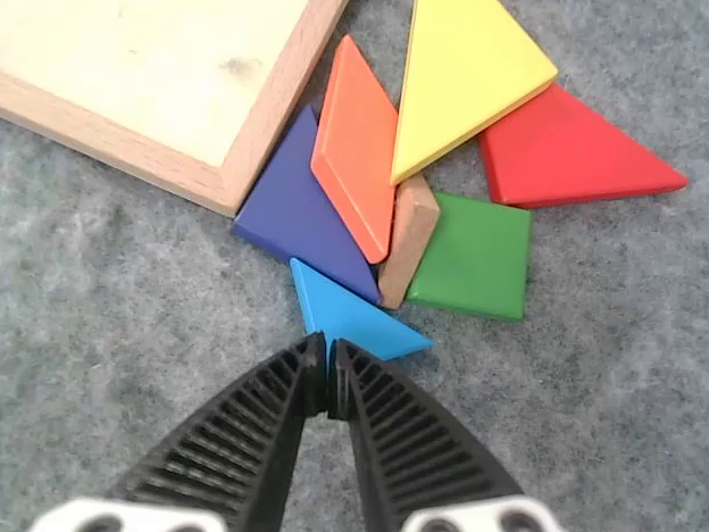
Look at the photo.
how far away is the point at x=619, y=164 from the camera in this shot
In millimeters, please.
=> About 173 millimetres
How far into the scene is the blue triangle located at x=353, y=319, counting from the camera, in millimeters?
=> About 146 millimetres
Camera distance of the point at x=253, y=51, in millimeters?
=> About 166 millimetres
